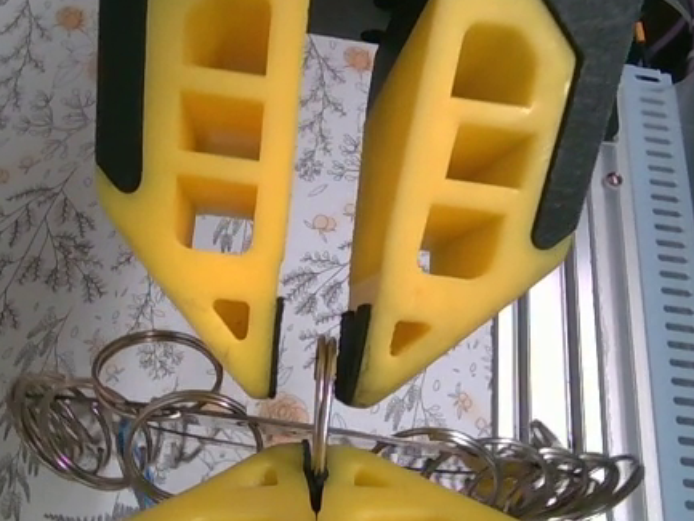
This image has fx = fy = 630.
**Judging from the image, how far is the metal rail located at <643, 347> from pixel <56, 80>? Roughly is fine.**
40 centimeters.

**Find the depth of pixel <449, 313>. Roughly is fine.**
9 centimeters.

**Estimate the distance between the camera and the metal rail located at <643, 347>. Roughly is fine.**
37 centimeters.

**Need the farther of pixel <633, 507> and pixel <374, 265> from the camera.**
Pixel <633, 507>.

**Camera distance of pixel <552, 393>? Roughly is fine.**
36 centimeters.

